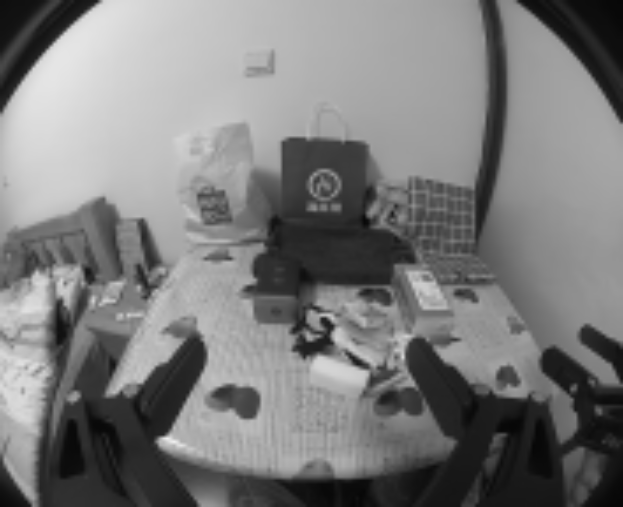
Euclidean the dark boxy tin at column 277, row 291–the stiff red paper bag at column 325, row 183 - 342 millimetres
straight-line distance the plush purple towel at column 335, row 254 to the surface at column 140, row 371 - 519 millimetres
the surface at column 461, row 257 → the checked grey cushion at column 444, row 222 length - 126 millimetres
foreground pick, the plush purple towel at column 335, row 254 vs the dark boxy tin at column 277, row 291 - the dark boxy tin
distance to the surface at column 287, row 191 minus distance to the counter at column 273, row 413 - 330 millimetres
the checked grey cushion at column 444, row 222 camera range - 604 millimetres
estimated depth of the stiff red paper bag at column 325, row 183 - 603 millimetres
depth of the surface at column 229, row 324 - 423 millimetres
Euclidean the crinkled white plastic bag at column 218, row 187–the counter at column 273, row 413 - 480 millimetres
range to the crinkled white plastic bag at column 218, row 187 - 512 millimetres
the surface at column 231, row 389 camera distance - 316 millimetres
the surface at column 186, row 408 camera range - 278 millimetres
